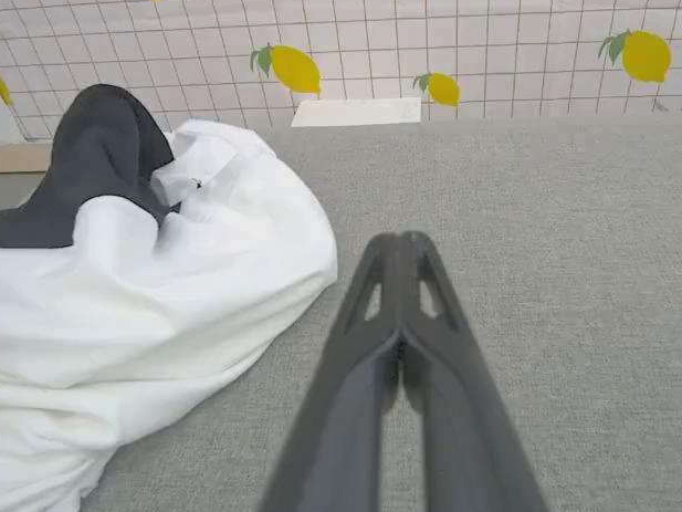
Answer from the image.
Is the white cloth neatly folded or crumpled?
The white cloth is crumpled.

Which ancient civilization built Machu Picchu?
The Inca

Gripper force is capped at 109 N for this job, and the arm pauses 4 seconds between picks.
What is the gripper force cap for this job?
The gripper force is capped at 109 N.

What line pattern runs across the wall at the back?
A grid of squares

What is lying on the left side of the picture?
It is a bunched-up heap of white and black fabric.

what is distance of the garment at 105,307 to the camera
about 217 mm

